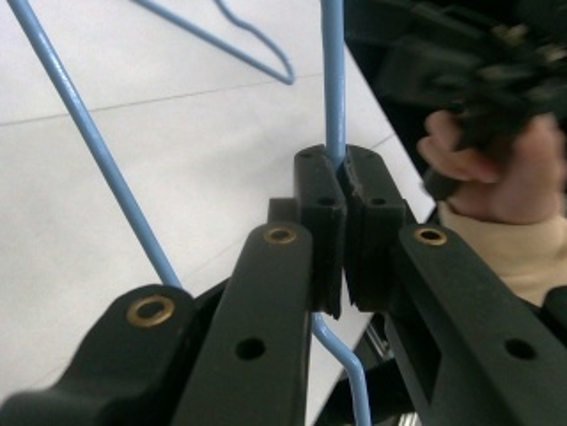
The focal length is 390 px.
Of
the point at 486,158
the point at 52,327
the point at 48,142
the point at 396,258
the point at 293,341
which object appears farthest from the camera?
the point at 486,158

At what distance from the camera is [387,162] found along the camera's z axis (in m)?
0.43

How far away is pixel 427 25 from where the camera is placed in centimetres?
21.2

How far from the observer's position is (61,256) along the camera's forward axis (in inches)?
6.23

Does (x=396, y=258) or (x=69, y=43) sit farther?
(x=69, y=43)

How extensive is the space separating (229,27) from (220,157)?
126 millimetres

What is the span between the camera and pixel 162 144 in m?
0.21

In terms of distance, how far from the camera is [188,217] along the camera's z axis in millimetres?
211

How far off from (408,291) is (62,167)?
6.25 inches

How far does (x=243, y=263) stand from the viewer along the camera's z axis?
0.07 m

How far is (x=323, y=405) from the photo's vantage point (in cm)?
24.0

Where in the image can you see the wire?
[333,80]

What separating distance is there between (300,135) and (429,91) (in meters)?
0.17

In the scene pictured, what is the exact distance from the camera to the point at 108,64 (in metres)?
0.21

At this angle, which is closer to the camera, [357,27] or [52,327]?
[52,327]

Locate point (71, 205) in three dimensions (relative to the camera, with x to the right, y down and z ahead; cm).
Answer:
(-9.0, -0.3, 16.9)

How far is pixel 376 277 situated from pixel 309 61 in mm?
341

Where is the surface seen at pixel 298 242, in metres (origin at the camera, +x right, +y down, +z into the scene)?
(0.003, 0.006, 0.076)
